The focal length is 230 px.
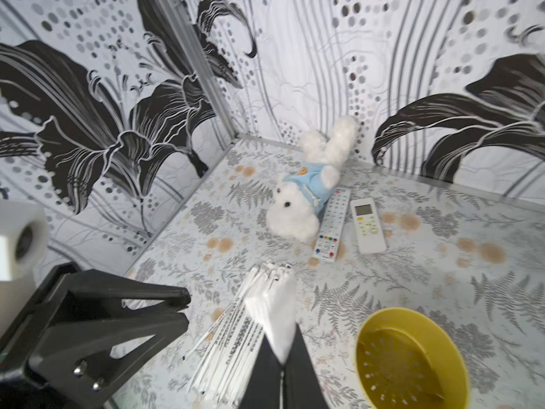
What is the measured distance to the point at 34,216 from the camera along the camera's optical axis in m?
0.134

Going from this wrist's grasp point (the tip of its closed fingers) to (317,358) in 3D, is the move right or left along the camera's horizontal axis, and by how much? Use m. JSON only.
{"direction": "right", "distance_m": 0.077}

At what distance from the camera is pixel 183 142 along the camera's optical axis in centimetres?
75.2

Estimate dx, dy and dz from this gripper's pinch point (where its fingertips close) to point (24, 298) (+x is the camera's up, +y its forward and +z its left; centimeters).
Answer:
(-0.8, 6.5, 17.0)

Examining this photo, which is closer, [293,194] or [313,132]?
[293,194]

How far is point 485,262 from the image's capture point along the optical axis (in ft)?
1.342

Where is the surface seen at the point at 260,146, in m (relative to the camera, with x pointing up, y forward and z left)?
(0.185, 0.778, 0.038)

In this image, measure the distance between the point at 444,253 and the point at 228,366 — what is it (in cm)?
46.5

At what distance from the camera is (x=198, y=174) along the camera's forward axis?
83.9 cm

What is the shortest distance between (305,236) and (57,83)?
23.12 inches

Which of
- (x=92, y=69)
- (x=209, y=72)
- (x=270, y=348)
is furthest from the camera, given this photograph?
(x=209, y=72)

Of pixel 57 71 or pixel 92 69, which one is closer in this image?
pixel 57 71

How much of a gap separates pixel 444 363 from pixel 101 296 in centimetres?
38.0

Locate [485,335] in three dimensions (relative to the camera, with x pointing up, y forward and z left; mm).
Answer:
(-198, 356, -346)

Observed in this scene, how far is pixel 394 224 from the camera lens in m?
0.499

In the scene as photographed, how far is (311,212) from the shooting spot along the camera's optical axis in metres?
0.495

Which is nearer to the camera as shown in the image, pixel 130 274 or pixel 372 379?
pixel 372 379

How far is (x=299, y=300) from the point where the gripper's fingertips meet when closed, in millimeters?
405

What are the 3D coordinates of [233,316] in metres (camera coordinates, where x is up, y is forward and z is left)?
(-0.218, 0.483, 0.080)

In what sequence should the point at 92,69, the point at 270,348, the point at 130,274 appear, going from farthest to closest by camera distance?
the point at 130,274 > the point at 92,69 > the point at 270,348

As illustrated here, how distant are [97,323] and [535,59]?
592 mm

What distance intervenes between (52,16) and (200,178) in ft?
1.611

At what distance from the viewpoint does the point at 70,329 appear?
146 millimetres

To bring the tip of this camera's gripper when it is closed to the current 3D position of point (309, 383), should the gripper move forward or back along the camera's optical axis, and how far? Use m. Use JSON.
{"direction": "back", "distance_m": 0.032}

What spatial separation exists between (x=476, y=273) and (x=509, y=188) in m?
0.206

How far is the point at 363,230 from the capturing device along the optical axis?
0.493m

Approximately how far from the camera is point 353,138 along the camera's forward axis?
1.727 ft
